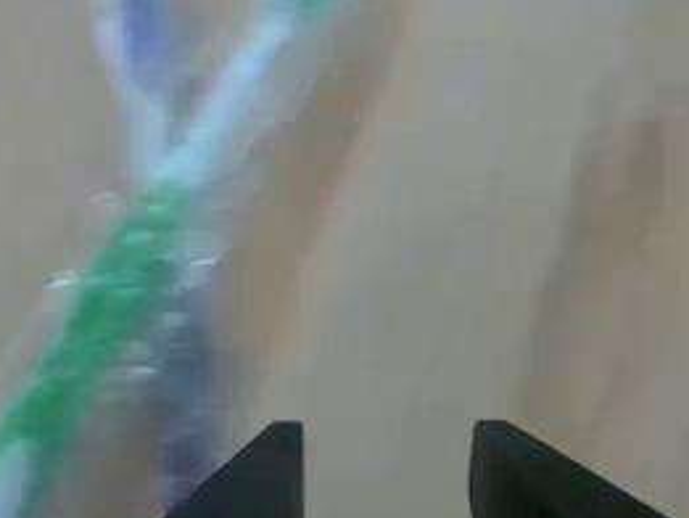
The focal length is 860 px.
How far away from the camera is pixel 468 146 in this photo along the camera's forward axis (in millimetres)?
169

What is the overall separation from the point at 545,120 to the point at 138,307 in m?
0.087

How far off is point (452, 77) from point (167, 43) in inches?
2.31

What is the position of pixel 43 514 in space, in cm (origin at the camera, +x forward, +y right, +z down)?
(14.2, -5.1, 4.4)

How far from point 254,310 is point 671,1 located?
10.9 centimetres

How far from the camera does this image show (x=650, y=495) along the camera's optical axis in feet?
0.473

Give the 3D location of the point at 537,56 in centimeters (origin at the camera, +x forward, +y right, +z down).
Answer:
(17.7, 3.9, -4.1)

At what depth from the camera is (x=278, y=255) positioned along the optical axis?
0.526 feet

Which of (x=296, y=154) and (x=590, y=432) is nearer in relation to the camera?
(x=590, y=432)

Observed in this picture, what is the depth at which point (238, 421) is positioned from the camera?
0.486 ft

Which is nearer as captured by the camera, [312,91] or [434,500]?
[434,500]

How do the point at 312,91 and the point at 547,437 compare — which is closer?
the point at 547,437

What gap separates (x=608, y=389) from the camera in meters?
0.151

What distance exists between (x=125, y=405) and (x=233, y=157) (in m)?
0.052

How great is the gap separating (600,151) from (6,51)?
122 millimetres

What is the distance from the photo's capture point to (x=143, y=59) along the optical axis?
17.6 cm

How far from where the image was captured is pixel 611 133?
170mm

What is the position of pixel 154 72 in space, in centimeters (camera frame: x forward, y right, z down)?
(17.5, -3.9, -3.8)

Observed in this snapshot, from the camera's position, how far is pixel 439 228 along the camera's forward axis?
16.3cm

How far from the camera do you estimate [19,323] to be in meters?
0.155
